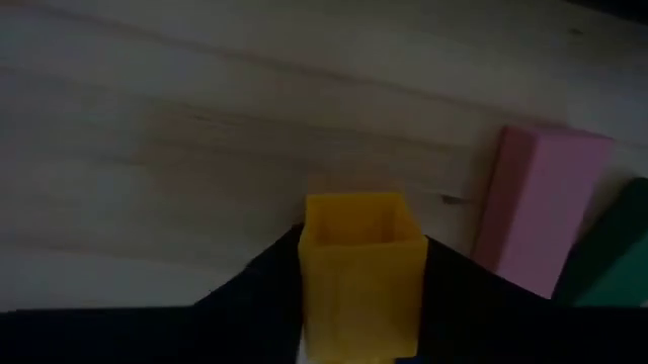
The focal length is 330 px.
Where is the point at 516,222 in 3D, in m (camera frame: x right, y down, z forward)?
(0.058, 0.012, 0.100)

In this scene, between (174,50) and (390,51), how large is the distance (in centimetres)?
5.7

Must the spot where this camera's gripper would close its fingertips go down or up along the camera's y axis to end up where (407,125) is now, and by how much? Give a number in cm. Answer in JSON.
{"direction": "up", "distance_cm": 3.6}

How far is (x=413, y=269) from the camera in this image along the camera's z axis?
7.9 centimetres

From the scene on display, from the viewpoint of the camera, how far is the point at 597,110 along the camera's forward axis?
9.9 centimetres

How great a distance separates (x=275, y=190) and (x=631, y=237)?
0.116 m

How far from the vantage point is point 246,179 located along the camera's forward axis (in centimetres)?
9.9

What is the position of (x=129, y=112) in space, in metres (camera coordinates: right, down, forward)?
(-0.054, -0.020, 0.090)

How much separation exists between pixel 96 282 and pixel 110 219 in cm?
2.5

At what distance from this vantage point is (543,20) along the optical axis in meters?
0.089

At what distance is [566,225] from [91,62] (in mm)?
142

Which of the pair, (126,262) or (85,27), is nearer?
(85,27)

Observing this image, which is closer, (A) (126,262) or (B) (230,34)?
(B) (230,34)

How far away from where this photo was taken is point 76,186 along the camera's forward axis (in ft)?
0.314

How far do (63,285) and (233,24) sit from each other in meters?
0.100

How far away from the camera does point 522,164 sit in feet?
0.314

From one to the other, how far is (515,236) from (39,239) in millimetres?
148

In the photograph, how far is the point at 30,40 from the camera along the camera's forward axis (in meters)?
0.082

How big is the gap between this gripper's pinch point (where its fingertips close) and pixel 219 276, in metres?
0.048

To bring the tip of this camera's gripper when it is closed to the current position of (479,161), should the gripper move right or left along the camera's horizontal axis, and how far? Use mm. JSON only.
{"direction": "right", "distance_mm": 37}

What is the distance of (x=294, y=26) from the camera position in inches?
3.36

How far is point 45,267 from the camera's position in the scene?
0.104 m

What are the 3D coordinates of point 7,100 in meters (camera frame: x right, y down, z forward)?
(-0.085, -0.022, 0.086)

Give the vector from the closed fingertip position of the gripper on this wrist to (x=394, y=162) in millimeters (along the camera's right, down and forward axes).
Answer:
(10, -25, -9)
